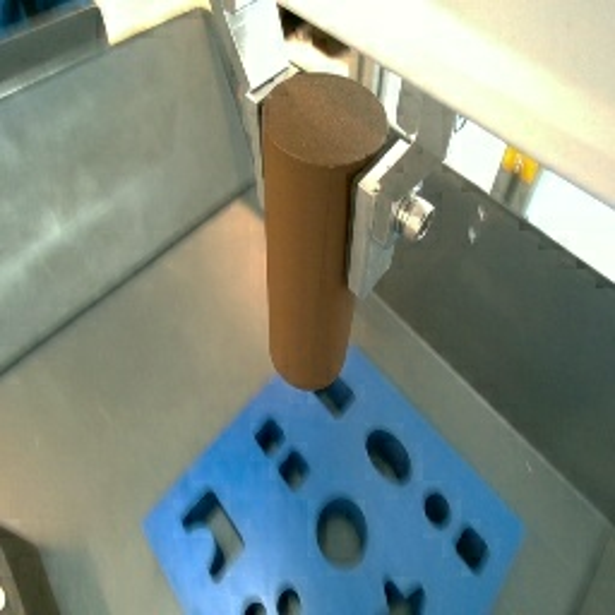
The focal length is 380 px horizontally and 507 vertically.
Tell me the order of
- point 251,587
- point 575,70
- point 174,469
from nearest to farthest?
point 575,70, point 251,587, point 174,469

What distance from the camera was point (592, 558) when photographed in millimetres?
345

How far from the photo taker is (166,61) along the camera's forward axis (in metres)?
0.490

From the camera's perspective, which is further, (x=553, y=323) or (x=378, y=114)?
(x=553, y=323)

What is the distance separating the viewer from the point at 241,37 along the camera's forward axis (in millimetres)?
118

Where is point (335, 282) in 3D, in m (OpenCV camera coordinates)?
(0.012, -0.007, 0.136)

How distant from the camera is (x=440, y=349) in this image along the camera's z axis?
44.2 centimetres

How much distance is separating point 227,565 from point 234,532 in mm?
24

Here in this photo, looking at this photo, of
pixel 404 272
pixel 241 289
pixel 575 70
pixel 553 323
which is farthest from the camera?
pixel 241 289

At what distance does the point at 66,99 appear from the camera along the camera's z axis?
43.6cm

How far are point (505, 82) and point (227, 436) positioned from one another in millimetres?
324

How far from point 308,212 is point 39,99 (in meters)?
0.455

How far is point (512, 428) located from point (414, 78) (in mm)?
404

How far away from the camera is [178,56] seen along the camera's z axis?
1.630 ft

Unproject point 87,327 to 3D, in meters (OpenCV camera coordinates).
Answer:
(-0.269, 0.020, 0.470)

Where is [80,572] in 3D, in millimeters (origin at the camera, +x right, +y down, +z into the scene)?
(-203, 184, 342)

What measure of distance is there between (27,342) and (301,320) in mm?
451

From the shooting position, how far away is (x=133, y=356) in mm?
448

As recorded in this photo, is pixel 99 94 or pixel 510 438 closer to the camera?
pixel 510 438

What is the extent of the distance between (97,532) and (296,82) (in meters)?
0.375

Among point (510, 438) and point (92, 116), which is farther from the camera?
point (92, 116)

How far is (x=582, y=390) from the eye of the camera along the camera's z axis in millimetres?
334

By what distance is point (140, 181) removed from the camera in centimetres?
50.2
